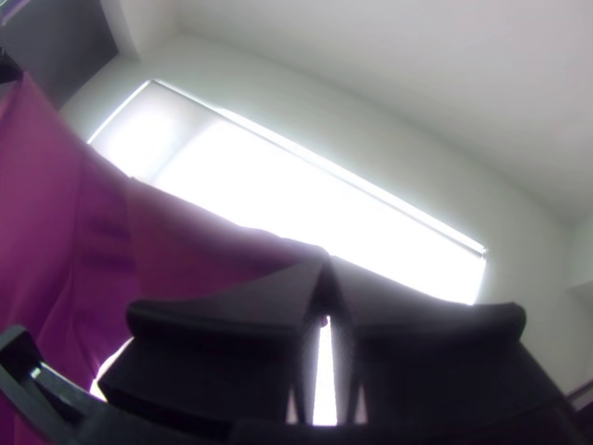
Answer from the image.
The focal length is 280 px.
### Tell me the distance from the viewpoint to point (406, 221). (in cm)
102.6 centimetres

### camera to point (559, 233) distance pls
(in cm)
94.7 centimetres

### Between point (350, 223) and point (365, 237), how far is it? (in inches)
3.0 inches

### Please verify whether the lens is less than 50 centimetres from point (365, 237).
No

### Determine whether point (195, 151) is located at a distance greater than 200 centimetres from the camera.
No

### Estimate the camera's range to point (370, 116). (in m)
1.170 metres

